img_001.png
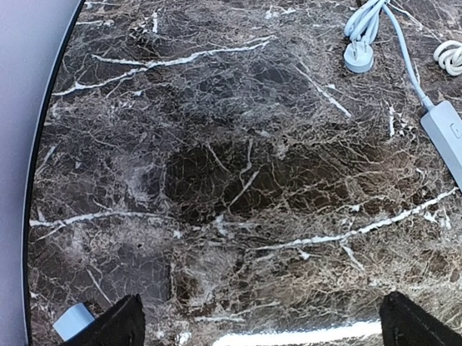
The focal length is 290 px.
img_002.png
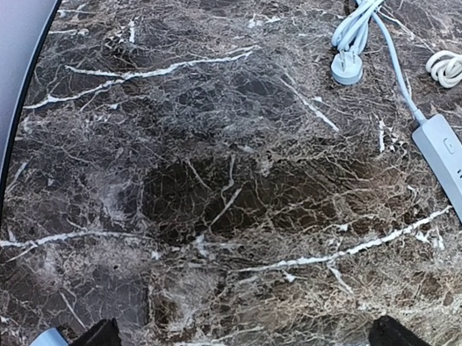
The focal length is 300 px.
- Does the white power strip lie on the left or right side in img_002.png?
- Right
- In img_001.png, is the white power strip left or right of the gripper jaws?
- Right
